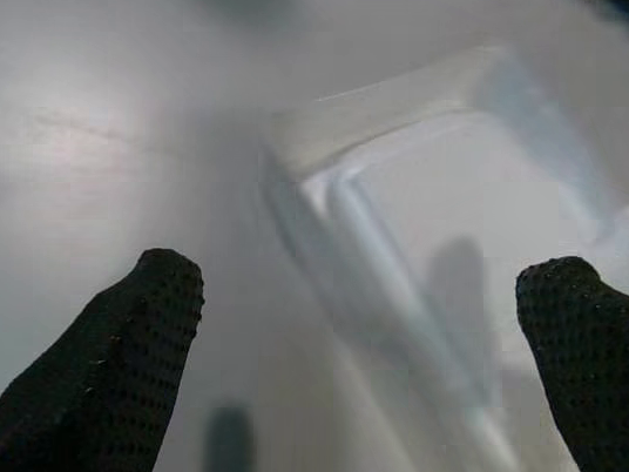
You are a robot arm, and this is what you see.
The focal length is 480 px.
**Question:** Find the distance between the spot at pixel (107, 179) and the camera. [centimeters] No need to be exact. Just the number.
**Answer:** 16

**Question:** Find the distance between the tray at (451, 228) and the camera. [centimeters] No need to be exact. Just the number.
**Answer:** 17

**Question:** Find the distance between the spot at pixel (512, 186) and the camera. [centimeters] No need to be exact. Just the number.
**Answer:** 19

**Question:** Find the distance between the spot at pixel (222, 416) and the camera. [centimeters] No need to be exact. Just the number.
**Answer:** 13

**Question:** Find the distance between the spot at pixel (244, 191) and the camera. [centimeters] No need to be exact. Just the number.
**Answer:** 16

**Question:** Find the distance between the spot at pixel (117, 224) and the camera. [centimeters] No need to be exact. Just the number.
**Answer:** 15

